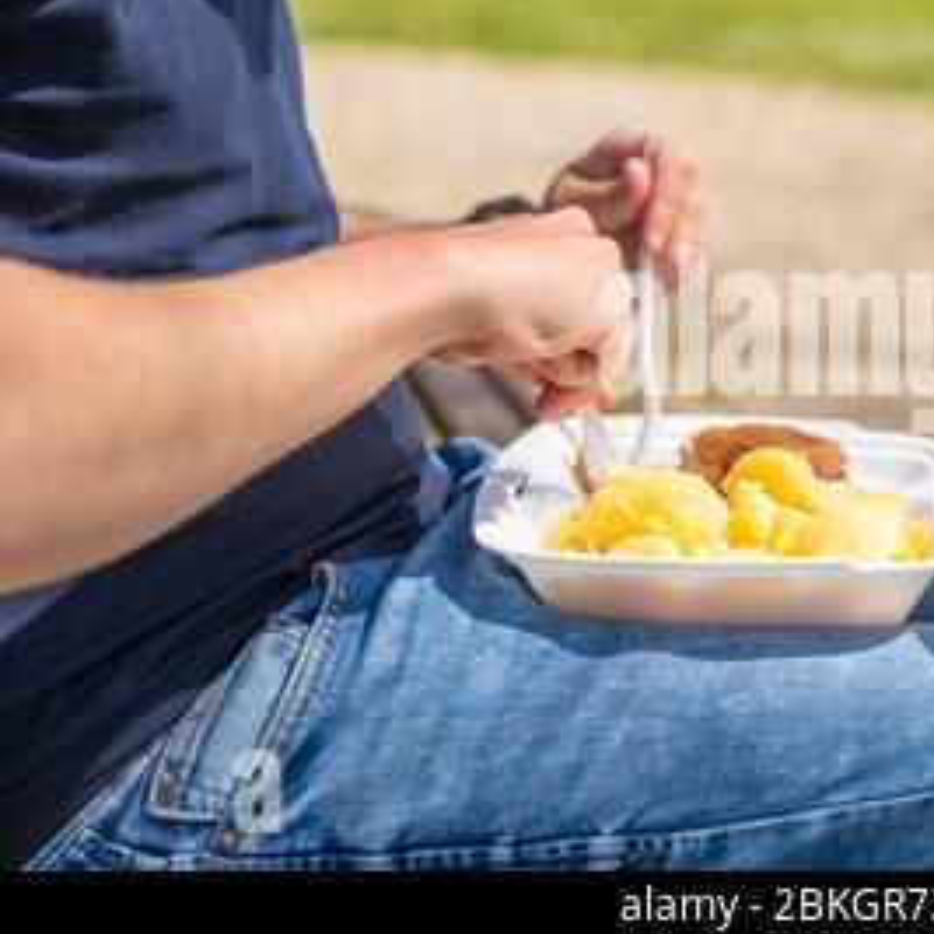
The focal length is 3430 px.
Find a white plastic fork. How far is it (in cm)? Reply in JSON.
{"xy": [645, 376], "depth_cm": 169.7}
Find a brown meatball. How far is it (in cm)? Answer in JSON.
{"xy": [750, 439], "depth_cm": 165.7}
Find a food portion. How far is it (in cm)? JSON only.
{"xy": [743, 508], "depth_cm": 154.6}
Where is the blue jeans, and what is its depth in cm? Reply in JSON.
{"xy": [767, 736], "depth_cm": 142.7}
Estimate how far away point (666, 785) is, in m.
1.420
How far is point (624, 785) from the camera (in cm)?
141.9
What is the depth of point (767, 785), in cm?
142.0
